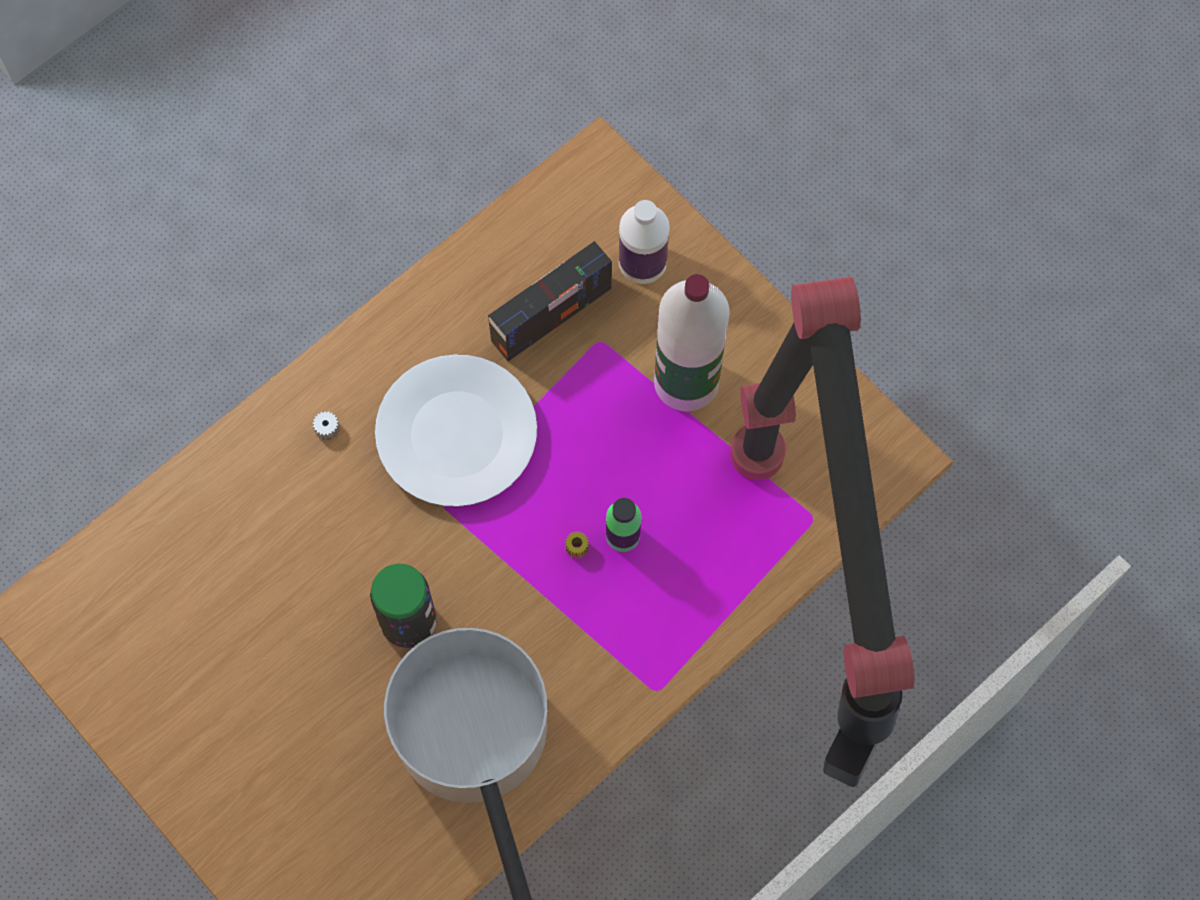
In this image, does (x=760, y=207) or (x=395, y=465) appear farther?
(x=760, y=207)

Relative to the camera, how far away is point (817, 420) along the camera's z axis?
2.809 m

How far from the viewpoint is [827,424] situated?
82.16 inches

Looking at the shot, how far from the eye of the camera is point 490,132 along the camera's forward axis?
363.4cm

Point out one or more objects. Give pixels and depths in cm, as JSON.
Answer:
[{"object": "box", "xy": [550, 301], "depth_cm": 277.0}, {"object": "gear", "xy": [577, 539], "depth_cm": 273.7}]

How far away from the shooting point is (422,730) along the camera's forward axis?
2.659 metres

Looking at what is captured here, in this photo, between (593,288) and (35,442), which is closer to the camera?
(593,288)

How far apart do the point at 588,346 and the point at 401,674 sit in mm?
538

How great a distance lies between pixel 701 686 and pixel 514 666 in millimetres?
242

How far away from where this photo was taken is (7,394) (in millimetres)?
3464

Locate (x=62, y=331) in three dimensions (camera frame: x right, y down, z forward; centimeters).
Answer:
(-90.1, -19.9, 350.3)

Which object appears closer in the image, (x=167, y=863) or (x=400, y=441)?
(x=400, y=441)

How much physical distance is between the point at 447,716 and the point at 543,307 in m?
0.551

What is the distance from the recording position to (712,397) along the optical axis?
2810 millimetres

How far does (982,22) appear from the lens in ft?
12.177

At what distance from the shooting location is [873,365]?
3485 millimetres

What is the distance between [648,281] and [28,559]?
1.177 m

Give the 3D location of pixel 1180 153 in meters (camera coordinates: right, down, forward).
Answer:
(1.007, -0.514, 3.623)
